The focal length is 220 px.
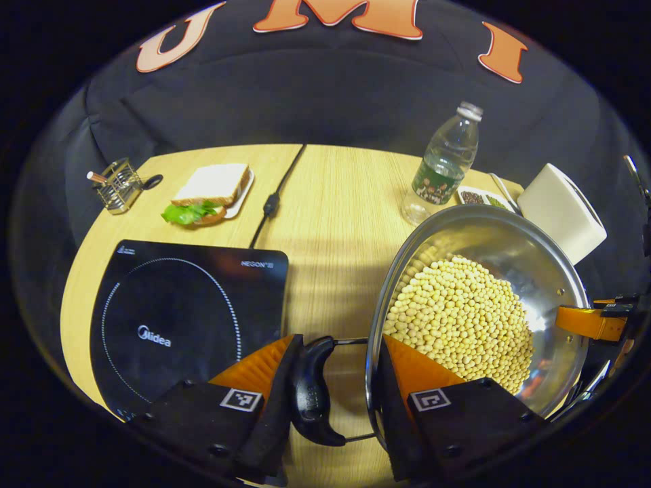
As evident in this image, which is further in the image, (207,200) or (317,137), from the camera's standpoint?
(317,137)

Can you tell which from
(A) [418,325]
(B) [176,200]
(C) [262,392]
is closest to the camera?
(C) [262,392]

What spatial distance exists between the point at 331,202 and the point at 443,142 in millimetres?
175

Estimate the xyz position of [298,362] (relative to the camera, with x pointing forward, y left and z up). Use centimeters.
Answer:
(10.5, 1.6, -7.5)

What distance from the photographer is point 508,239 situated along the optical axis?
156mm

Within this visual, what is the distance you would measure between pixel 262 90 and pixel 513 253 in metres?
0.52

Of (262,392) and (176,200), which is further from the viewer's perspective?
(176,200)

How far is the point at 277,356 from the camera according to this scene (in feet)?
0.34

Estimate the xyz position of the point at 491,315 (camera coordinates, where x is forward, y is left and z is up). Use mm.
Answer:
(158, -165, -81)

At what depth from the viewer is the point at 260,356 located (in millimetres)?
101

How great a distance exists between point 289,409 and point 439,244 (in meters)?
0.17

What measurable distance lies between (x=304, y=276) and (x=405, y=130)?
426 mm

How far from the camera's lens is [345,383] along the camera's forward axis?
16.6 centimetres

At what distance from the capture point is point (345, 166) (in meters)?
0.36

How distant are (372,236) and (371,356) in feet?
0.64

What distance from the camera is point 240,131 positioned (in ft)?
1.42

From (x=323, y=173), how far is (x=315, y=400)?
0.34 meters

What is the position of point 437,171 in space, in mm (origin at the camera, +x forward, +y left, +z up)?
(209, -125, 94)

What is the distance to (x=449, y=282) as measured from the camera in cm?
17.4

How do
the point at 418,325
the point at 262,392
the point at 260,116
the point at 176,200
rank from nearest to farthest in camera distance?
the point at 262,392, the point at 418,325, the point at 176,200, the point at 260,116

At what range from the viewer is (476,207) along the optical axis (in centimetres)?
14.4

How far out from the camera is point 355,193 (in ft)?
1.05

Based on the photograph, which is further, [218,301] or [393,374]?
[218,301]
